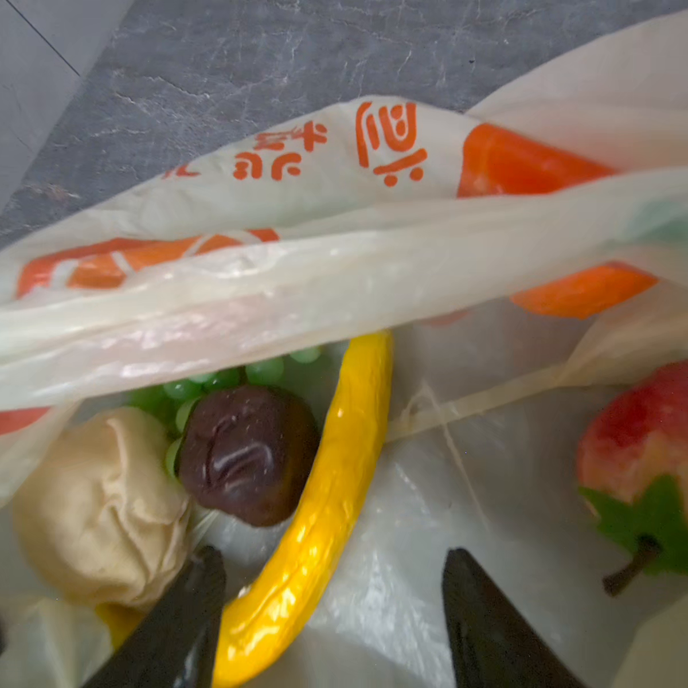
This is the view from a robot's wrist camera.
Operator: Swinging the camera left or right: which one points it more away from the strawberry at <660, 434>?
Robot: left
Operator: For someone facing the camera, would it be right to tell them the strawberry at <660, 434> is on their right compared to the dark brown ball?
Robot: no
